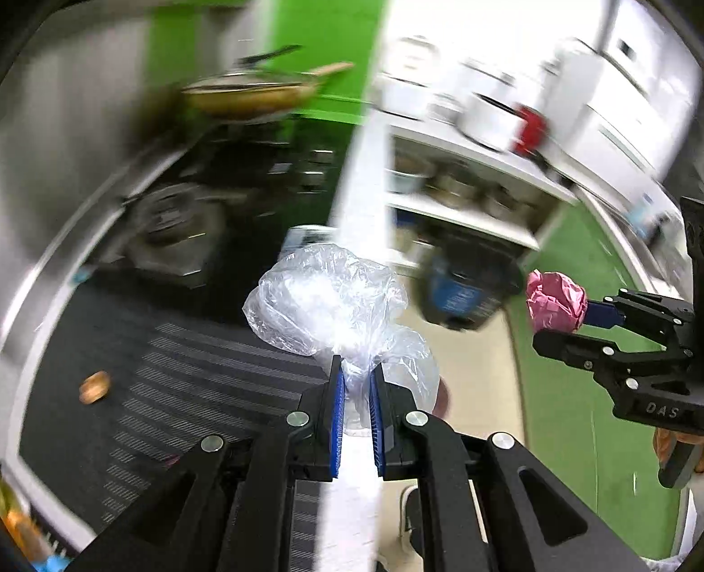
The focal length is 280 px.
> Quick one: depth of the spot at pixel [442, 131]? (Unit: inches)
Looks like 35.6in.
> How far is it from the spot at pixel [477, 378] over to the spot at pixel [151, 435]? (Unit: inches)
About 49.3in apart.
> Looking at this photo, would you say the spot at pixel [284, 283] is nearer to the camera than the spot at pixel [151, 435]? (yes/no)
Yes.
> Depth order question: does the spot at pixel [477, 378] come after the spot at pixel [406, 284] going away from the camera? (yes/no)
No.
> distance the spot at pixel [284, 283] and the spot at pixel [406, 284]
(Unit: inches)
That's roughly 52.7in.
